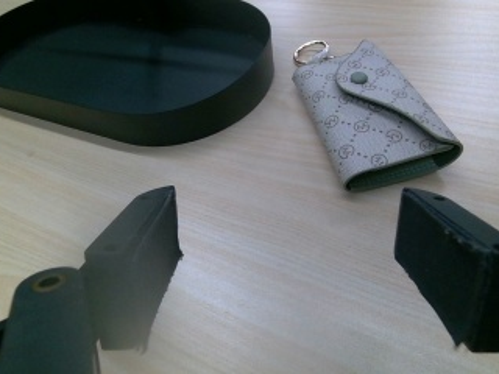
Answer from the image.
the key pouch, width 0.059 metres
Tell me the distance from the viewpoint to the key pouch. 0.178 metres
